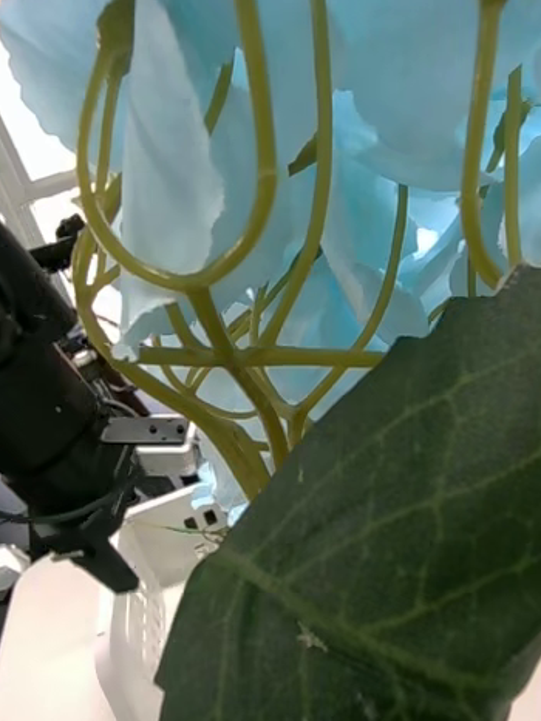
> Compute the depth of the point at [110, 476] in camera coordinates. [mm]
430
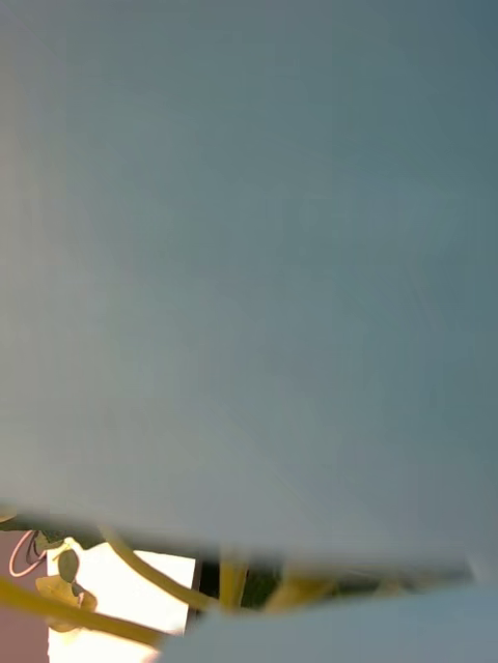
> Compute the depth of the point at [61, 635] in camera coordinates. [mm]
517
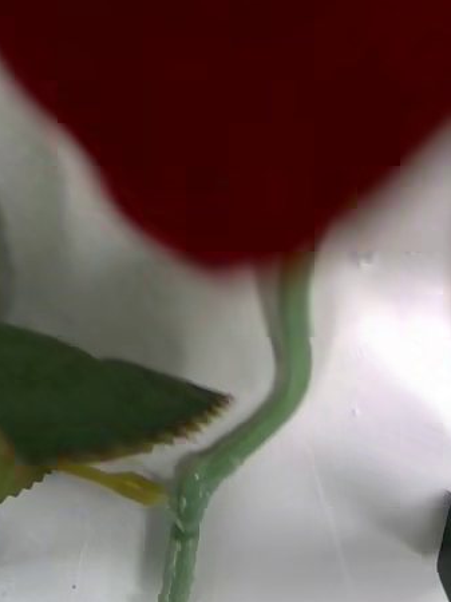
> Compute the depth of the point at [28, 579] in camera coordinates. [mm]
106
